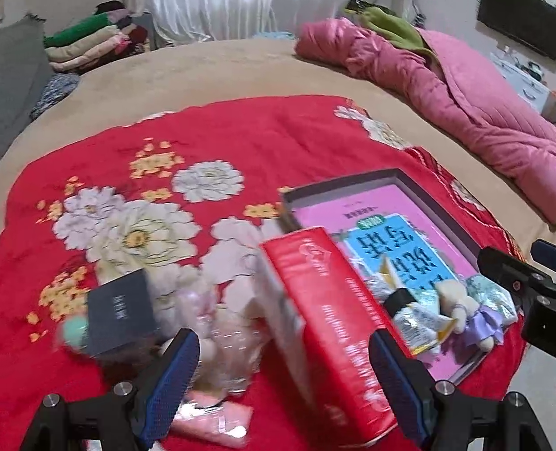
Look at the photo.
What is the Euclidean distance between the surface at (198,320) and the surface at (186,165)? Roughly 31.1 cm.
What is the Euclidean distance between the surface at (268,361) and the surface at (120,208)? Approximately 31.8 cm.
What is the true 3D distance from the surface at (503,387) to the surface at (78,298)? Roughly 56.4 cm in a straight line.
